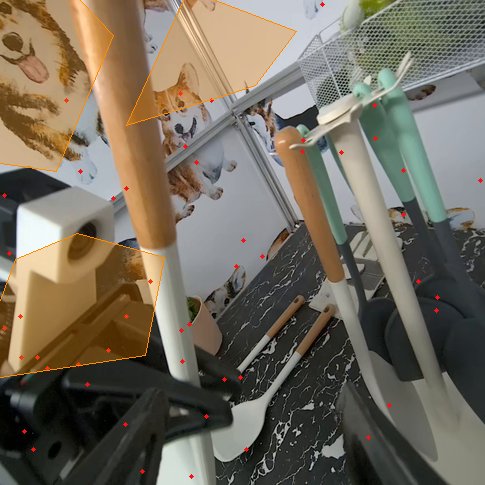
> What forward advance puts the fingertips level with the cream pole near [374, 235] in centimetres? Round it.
14
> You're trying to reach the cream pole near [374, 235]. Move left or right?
right
